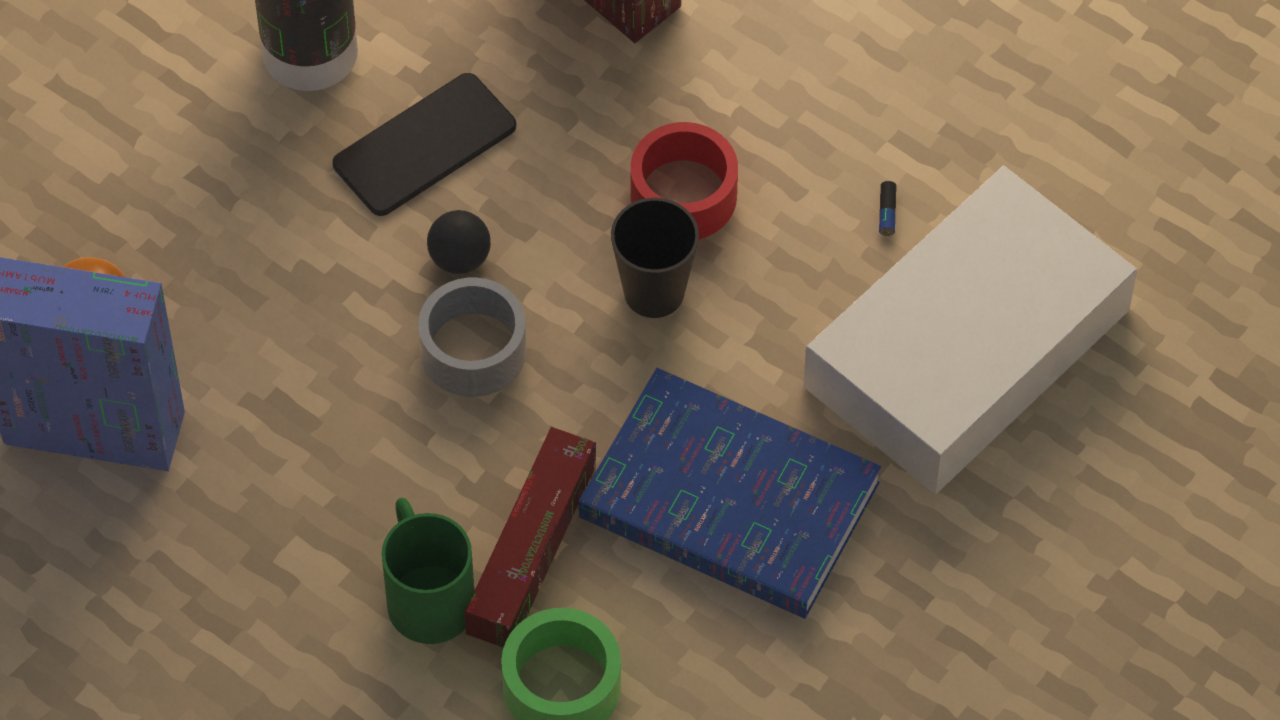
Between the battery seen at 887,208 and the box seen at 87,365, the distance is 0.74 m.
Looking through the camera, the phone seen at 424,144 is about 3.89 m away.
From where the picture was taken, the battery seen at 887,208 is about 3.85 m away.
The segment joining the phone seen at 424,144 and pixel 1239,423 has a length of 0.77 m.
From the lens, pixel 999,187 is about 3.79 m away.
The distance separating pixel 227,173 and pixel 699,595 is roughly 0.60 m.
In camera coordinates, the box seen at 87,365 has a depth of 3.59 m.
